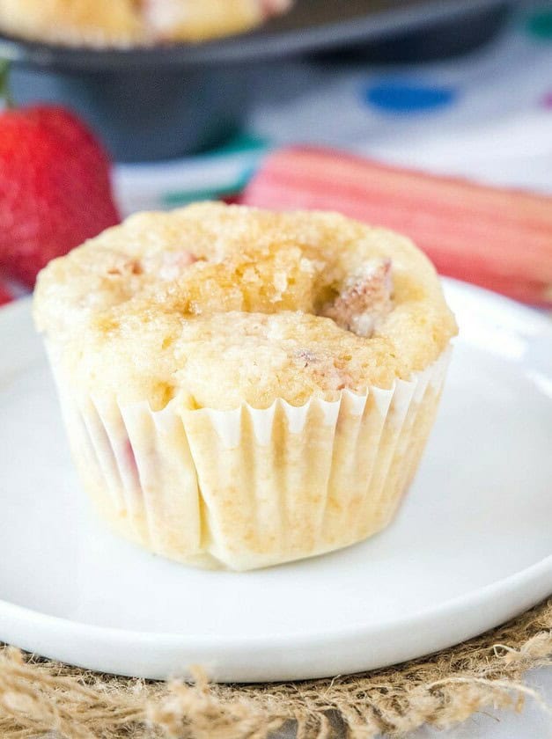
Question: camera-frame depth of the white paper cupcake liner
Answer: Roughly 26.2 cm from the viewpoint.

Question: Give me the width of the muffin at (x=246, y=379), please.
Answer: The muffin at (x=246, y=379): about 6.7 cm.

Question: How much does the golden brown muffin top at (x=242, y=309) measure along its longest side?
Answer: It's about 7.2 cm long.

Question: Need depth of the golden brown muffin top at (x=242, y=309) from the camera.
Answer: The depth is 27.1 cm.

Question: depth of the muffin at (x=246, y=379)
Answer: 25.2 cm or so.

